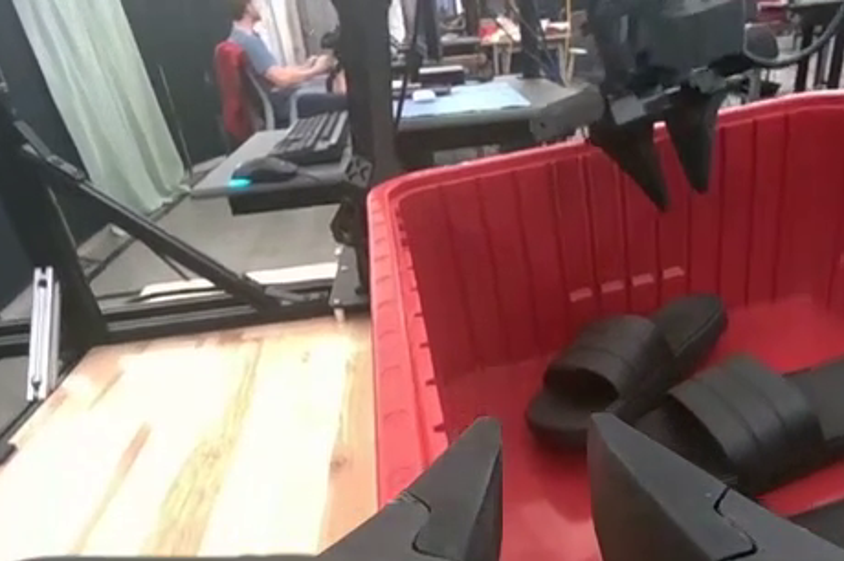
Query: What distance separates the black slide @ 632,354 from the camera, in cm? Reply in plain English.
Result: The depth of the black slide @ 632,354 is 46.6 cm.
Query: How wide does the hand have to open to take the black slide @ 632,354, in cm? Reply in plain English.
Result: The estimated width of the black slide @ 632,354 is 8.5 cm.
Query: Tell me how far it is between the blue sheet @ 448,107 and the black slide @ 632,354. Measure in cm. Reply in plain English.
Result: The blue sheet @ 448,107 and the black slide @ 632,354 sit about 86.0 cm from each other.
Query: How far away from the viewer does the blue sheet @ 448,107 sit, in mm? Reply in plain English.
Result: From the viewpoint of this photo, the blue sheet @ 448,107 is 1167 mm away.
